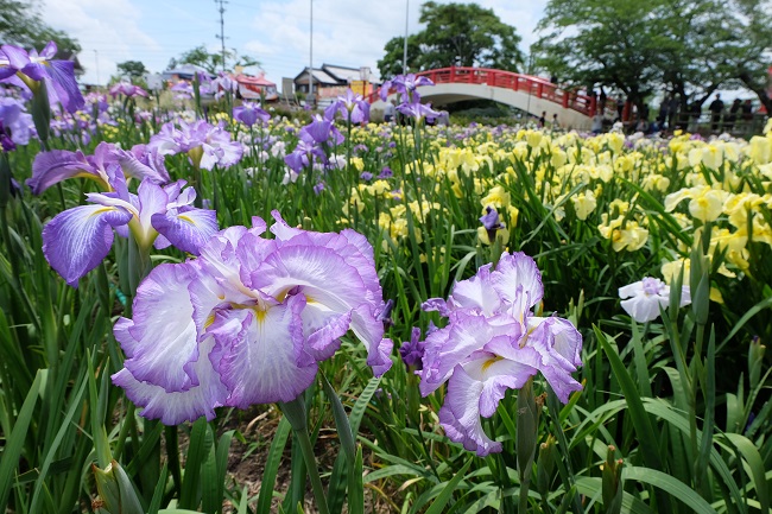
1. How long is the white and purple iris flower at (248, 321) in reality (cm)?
Around 16.0 centimeters, longest side.
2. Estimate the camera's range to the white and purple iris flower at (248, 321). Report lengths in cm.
The white and purple iris flower at (248, 321) sits about 38.9 centimeters away.
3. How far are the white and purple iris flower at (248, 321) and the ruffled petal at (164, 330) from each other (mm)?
49 millimeters
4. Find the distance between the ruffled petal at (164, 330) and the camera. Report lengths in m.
About 0.390 meters from the camera.
